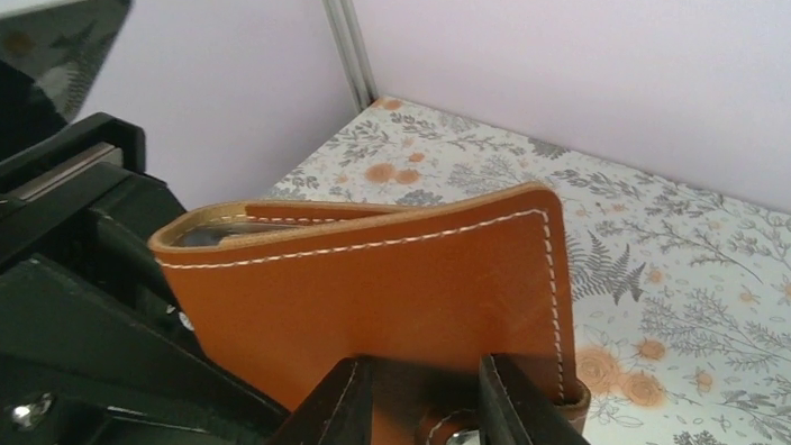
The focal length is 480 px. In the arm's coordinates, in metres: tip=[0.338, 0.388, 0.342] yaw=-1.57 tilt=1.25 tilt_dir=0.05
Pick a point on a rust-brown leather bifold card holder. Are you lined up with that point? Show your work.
Rust-brown leather bifold card holder: at (315, 283)
Spot straight below the gripper: (430, 383)
Offset right in the picture ≈ -0.016 m
Offset up in the picture ≈ 0.007 m
Picture right, in the arm's axes = (cos(yaw), sin(yaw)) = (cos(-1.57), sin(-1.57)) = (0.001, -1.000)
Picture up, in the arm's axes = (-sin(yaw), cos(yaw)) = (1.000, 0.001)
Move = offset right * picture right + offset up * picture up = -0.016 * (0.001, -1.000) + 0.007 * (1.000, 0.001) = (0.007, 0.016) m
New position = tip + move = (0.338, 0.388) + (0.007, 0.016) = (0.345, 0.404) m
Distance to move = sqrt(0.007^2 + 0.016^2) = 0.017 m
Lined up (within 0.02 m)? 0.017 < 0.02, so yes
